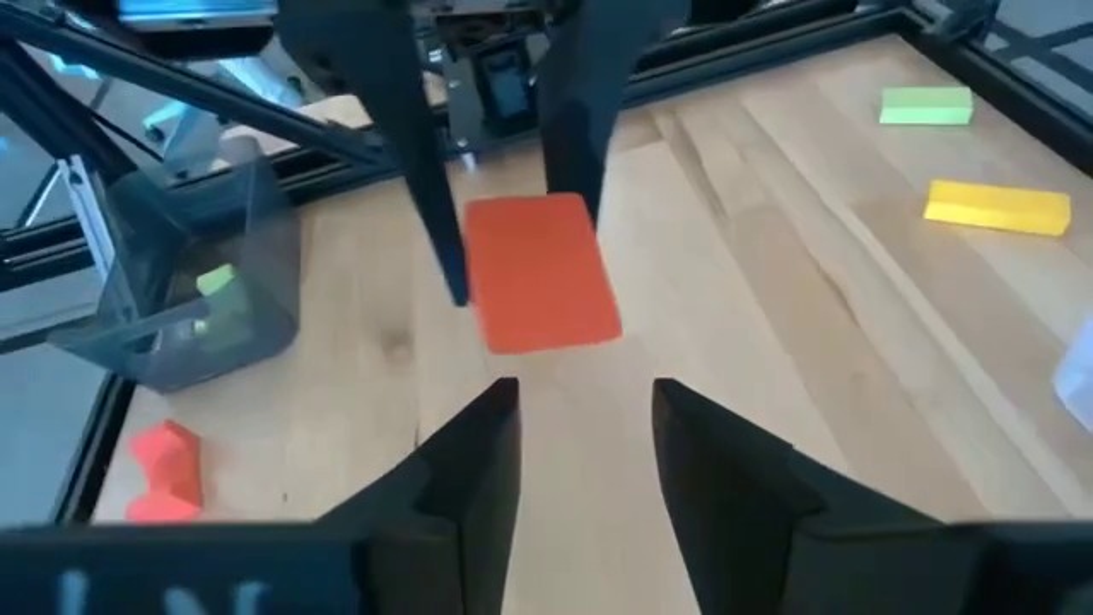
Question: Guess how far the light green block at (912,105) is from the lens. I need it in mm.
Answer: 429 millimetres

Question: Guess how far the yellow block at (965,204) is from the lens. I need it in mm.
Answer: 362 millimetres

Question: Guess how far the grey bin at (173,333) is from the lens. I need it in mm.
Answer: 374 millimetres

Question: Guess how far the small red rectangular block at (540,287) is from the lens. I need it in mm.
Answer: 123 millimetres

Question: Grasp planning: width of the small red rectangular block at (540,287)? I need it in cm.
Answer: 3.0 centimetres

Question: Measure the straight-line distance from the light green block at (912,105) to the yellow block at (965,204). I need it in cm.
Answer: 11.3 centimetres

